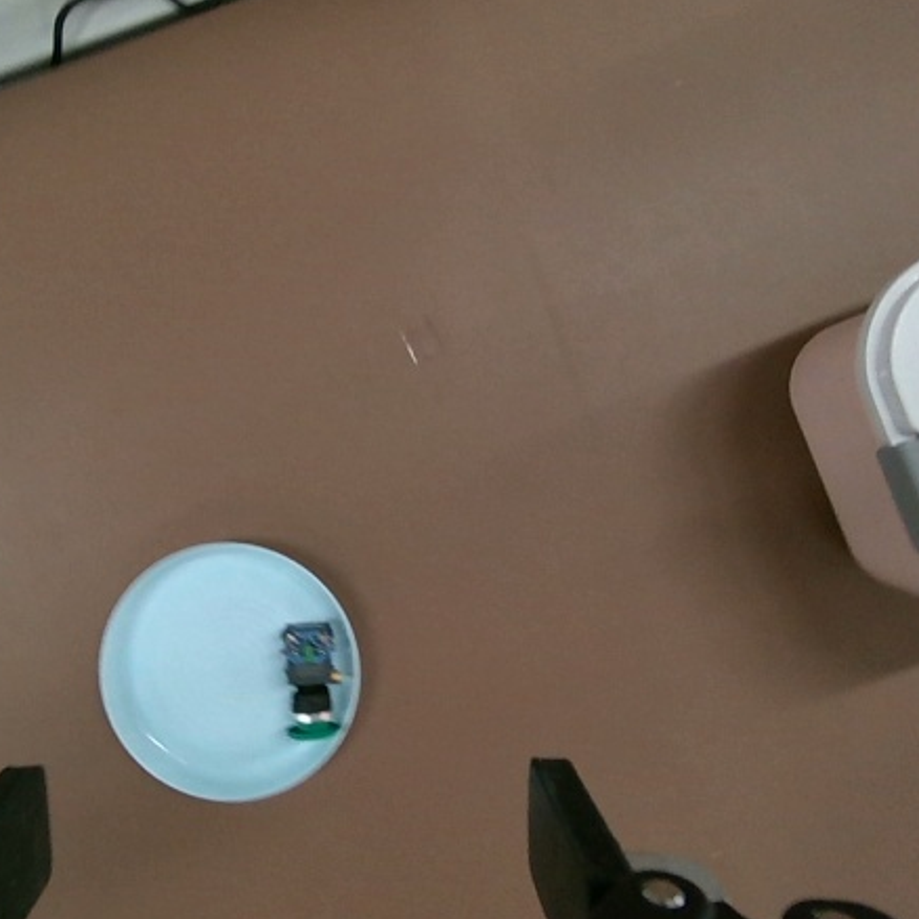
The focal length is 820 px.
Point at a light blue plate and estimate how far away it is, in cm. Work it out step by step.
Location: (196, 691)
Opposite edges: (137, 580), (322, 765)
Apparent size = √((322 − 137)² + (765 − 580)²) = 262 px
Physical size ≈ 18.7 cm
Depth = focal length × physical size ÷ apparent size = 820 × 18.7 ÷ 262 = 58.5 cm
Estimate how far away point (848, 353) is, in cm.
45.8
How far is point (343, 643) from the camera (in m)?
0.582
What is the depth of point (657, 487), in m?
0.586
